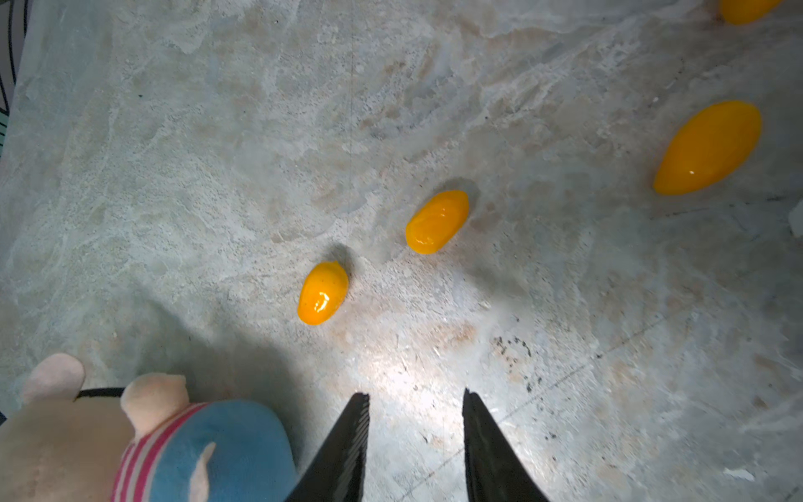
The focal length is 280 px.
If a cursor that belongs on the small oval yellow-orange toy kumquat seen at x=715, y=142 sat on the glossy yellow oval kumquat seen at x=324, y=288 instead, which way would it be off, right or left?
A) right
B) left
B) left
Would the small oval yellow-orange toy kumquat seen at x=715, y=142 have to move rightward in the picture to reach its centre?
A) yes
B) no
B) no
